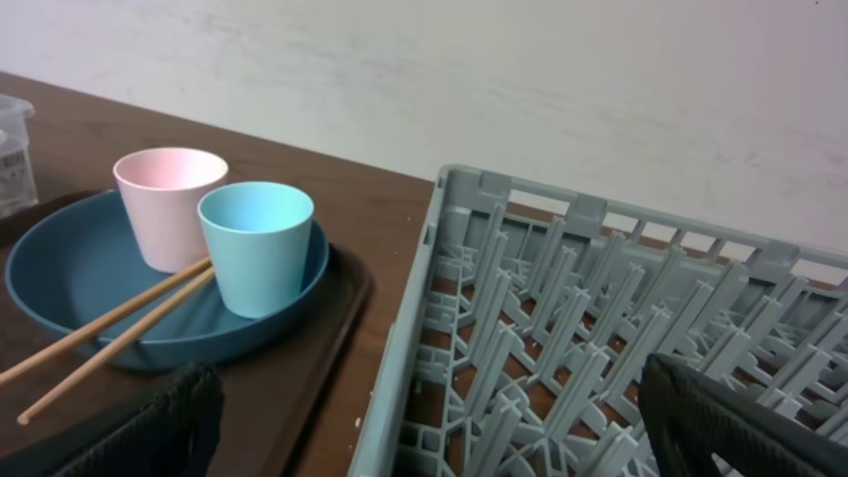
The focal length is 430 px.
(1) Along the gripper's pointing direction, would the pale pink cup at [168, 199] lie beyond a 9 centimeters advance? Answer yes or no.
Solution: Yes
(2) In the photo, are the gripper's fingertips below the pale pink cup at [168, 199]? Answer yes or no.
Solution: Yes
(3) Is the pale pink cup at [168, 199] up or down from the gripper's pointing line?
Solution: down
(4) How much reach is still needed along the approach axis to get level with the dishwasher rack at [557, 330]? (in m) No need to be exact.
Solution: 0.19
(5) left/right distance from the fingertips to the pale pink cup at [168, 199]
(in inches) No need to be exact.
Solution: 7 left
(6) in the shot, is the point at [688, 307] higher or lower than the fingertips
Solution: Higher
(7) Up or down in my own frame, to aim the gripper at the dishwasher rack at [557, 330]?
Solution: down
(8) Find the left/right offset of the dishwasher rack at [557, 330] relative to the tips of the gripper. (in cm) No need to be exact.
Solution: 10 right
